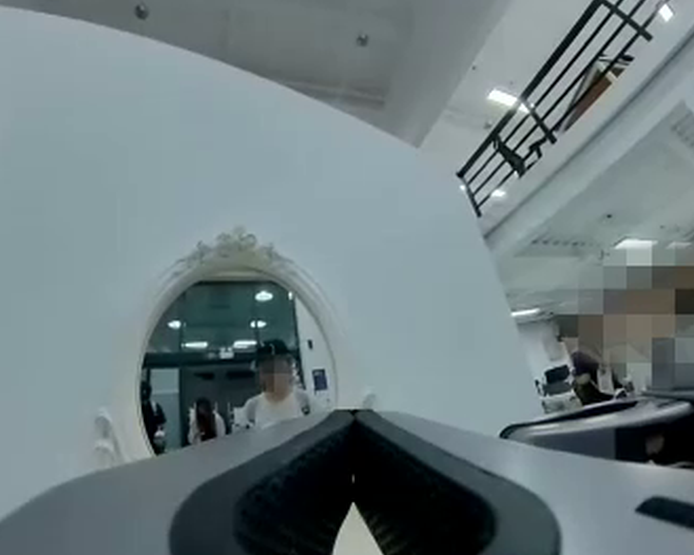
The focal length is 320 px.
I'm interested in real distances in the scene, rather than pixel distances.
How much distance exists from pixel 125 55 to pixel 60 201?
643 mm

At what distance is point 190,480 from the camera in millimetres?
61

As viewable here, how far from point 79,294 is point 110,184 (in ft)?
0.993

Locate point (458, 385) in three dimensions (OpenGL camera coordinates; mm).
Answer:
(320, -312, -875)

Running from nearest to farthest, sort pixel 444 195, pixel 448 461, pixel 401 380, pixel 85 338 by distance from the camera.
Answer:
pixel 448 461 < pixel 85 338 < pixel 401 380 < pixel 444 195

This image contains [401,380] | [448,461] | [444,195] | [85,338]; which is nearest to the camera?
[448,461]

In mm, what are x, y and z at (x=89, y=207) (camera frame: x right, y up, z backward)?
(-655, 168, -672)

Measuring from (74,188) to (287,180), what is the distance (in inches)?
23.32

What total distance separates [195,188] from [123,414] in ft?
1.874

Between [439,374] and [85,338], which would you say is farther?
[439,374]

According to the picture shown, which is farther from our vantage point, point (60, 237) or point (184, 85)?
point (184, 85)

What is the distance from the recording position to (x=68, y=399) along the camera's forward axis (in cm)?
53.3

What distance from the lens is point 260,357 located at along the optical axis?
2.445ft

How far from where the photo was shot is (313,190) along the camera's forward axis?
36.25 inches

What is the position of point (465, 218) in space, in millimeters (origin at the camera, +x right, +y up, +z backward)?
(450, 222, -1159)

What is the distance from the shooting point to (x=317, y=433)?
0.087 meters

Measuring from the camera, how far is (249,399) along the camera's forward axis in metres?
0.702

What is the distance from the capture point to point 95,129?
739mm

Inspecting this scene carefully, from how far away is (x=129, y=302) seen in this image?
63.8cm

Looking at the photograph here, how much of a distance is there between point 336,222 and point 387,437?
852 millimetres

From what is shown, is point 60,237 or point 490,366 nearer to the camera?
point 60,237

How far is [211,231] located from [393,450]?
0.786 m

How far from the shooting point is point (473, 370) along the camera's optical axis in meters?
0.918
